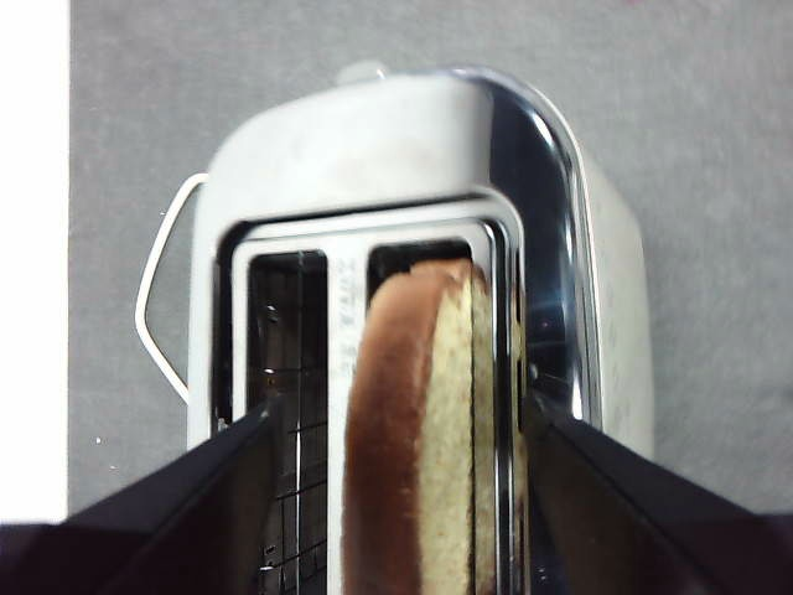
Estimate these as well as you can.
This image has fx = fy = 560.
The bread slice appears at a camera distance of 138 millimeters.
